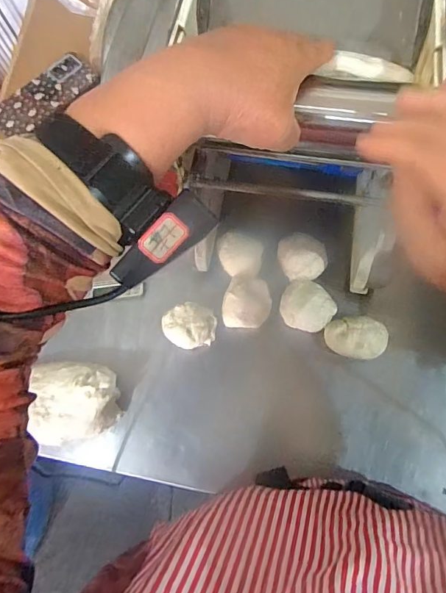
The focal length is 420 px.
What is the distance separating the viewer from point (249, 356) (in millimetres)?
587

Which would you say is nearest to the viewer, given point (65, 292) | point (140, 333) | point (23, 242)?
point (23, 242)

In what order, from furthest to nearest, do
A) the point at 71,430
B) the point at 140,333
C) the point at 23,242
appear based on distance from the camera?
the point at 140,333, the point at 71,430, the point at 23,242

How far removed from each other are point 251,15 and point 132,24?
11.1 cm

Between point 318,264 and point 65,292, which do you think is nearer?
point 65,292

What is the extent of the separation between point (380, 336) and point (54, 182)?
1.462ft

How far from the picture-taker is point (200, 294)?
61.6 centimetres

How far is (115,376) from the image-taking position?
56.4 centimetres

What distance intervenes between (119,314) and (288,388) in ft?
0.841

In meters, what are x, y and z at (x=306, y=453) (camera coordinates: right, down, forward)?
(0.105, 0.195, 0.543)

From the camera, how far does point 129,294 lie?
609 mm

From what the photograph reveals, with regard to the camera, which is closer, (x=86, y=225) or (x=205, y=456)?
(x=86, y=225)

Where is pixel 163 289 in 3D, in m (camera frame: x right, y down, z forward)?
(-0.086, -0.012, 0.613)

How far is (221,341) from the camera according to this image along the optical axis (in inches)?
23.46

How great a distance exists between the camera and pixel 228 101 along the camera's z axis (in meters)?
0.229

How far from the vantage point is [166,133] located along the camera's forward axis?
0.730 ft

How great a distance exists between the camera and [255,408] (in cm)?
56.6

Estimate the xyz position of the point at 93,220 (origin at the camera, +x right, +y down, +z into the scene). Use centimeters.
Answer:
(-6.9, -4.1, 22.1)

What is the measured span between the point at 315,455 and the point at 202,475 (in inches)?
5.63

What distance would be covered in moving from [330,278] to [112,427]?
0.372 m

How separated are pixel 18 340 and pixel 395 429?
0.479 m

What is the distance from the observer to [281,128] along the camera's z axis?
25.2cm

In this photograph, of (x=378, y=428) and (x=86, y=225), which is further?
(x=378, y=428)
